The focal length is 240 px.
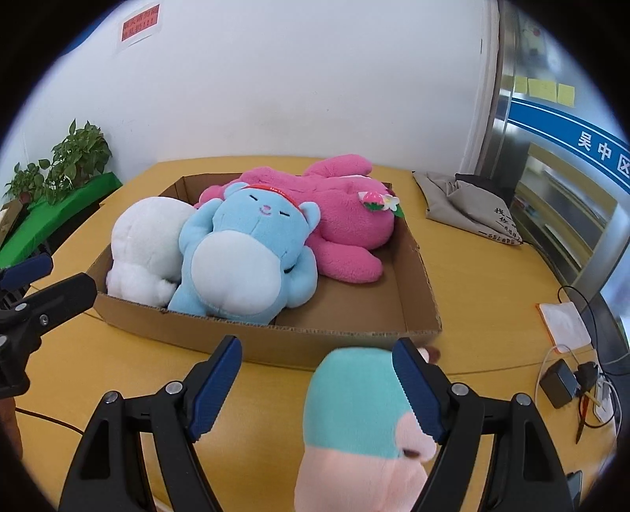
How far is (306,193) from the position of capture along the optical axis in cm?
35.6

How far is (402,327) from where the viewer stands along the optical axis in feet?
0.979

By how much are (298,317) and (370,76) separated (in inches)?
32.01

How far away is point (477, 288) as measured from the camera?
0.370 m

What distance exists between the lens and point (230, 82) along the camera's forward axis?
0.640 metres

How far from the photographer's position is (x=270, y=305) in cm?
25.0

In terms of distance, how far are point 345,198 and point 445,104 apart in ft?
2.386

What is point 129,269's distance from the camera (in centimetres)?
23.5

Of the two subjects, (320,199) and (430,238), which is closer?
(320,199)

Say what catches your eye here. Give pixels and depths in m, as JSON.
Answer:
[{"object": "cardboard box", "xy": [347, 339], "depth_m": 0.202}, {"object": "light blue bear", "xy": [244, 260], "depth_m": 0.236}, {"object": "folded grey cloth bag", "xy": [469, 209], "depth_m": 0.521}, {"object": "small teal-and-pink plush", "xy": [362, 418], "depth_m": 0.142}, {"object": "pink rabbit", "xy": [339, 221], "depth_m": 0.341}, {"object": "yellow table", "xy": [118, 370], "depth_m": 0.216}]

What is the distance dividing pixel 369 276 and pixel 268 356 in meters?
0.176

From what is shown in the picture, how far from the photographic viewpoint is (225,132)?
30.63 inches

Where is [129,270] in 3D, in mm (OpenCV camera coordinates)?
(-231, -3, 235)

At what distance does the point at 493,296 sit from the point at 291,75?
87.5 centimetres

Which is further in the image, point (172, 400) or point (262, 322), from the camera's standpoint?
point (262, 322)

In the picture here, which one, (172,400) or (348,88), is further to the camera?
(348,88)

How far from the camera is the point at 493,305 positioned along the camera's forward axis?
0.339 metres

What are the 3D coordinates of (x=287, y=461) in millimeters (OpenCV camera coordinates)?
(-28, 180, 179)
